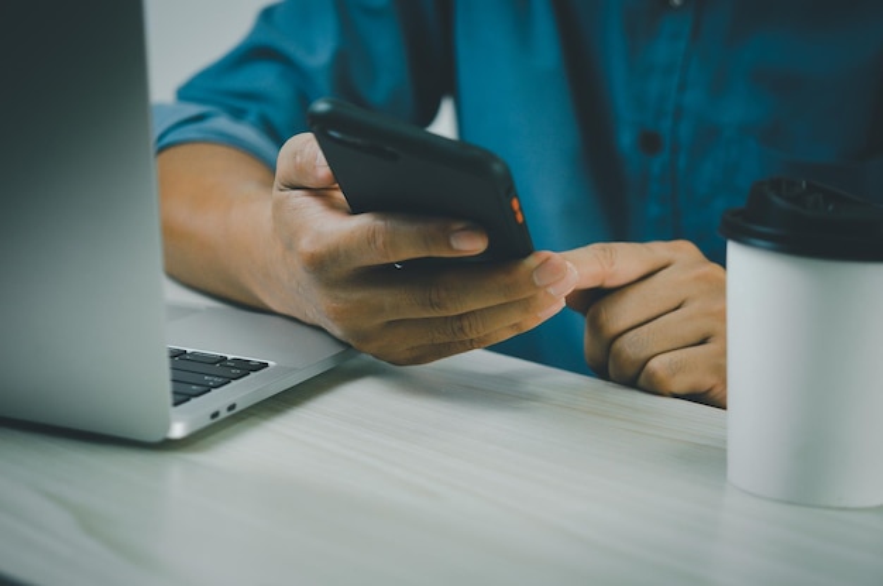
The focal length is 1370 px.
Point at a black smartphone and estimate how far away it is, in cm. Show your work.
Position in the image: (421, 174)
Endpoints: (308, 120), (528, 233)
Size in the image = √((528 − 308)² + (233 − 120)²) = 247 px
Physical size ≈ 12.5 cm
Depth = focal length × physical size ÷ size in the image = 1370 × 12.5 ÷ 247 = 69.3 cm
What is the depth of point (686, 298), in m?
0.853
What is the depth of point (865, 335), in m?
0.617
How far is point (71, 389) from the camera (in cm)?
68.0
